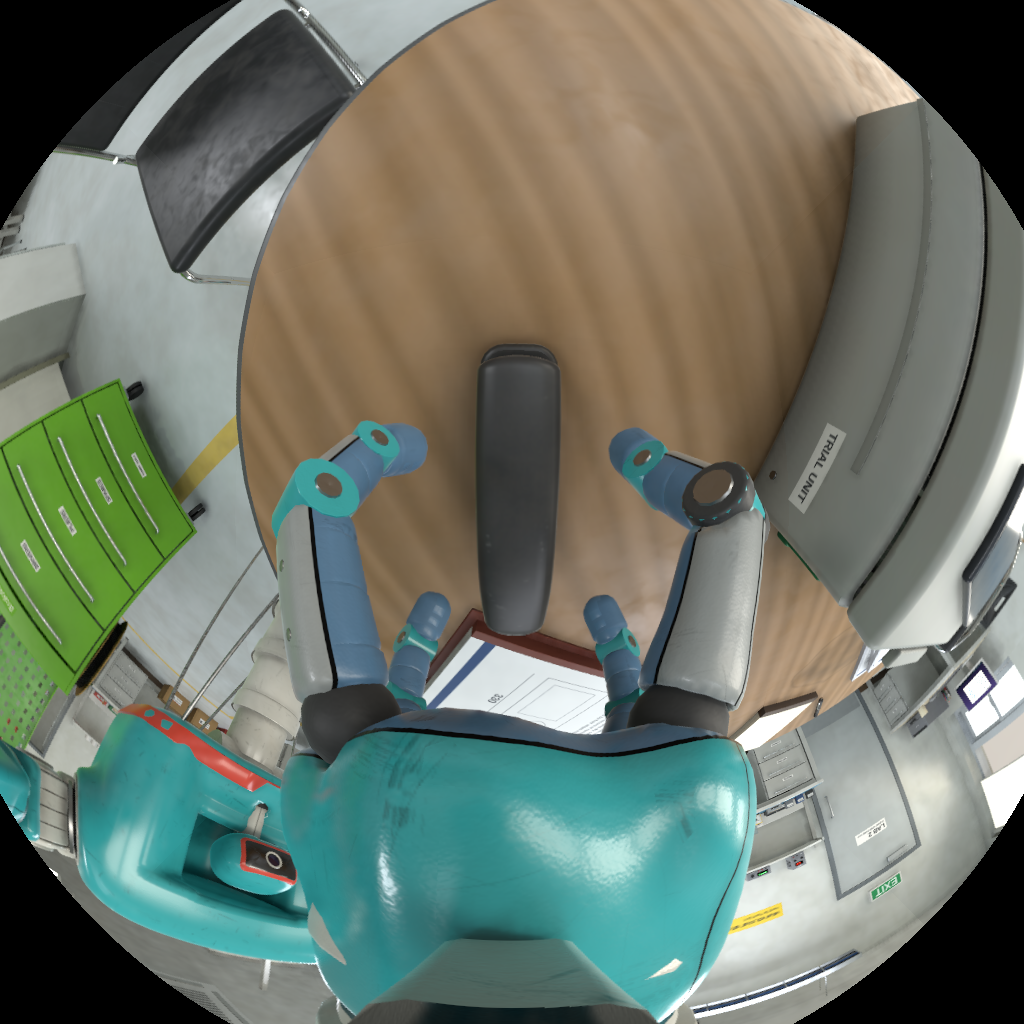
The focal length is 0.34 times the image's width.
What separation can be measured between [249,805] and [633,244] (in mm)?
668

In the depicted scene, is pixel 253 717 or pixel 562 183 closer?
pixel 562 183

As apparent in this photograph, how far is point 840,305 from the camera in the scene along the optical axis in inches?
4.49

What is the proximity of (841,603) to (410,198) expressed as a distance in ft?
0.925

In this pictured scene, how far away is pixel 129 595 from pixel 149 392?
0.796 meters

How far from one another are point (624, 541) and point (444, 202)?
8.66 inches

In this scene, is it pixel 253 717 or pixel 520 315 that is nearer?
pixel 520 315

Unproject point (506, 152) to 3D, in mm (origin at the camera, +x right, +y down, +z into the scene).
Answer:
(-3, -170, 104)

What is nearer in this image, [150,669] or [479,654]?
[479,654]

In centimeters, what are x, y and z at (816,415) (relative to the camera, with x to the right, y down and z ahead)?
(17.1, -5.4, 14.0)

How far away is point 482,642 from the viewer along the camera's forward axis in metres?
0.255

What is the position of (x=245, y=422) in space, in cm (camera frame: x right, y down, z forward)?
(-17.3, -5.8, 17.8)

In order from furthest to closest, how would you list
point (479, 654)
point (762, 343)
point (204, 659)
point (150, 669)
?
point (150, 669) → point (204, 659) → point (479, 654) → point (762, 343)

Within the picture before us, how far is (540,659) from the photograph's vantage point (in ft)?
0.870

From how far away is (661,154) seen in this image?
3.85 inches

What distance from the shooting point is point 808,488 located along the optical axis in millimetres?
143

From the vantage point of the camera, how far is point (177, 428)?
2.954 ft

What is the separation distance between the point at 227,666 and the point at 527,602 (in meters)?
2.910

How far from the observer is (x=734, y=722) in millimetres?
404

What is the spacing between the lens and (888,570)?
8.5cm

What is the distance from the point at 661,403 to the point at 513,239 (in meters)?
0.113

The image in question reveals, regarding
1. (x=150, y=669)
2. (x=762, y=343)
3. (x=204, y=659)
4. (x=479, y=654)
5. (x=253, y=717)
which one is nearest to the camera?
(x=762, y=343)

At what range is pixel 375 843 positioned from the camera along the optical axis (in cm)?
1.9
